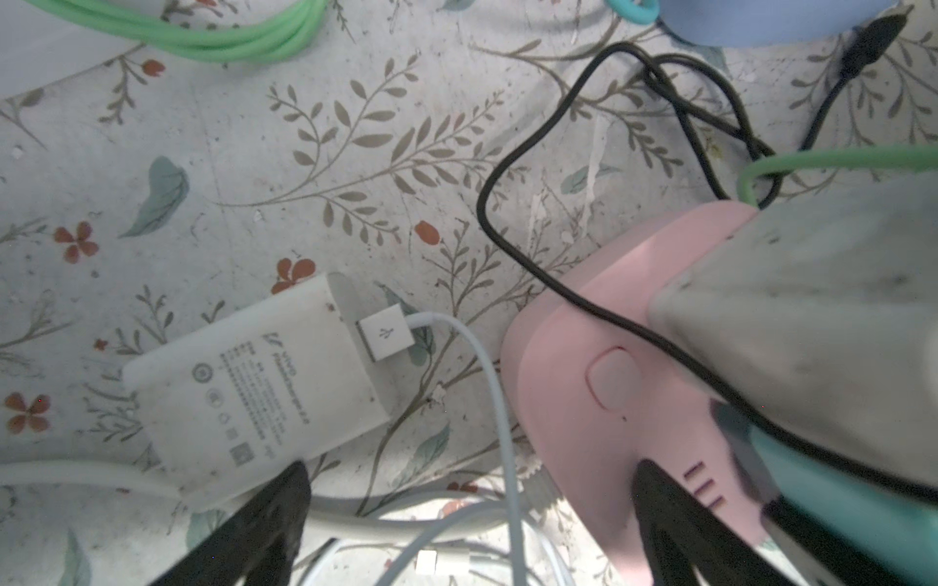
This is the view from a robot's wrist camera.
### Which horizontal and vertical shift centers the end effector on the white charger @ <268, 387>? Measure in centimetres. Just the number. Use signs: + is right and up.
[-5.4, 2.5]

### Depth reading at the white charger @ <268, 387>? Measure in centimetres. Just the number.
9.0

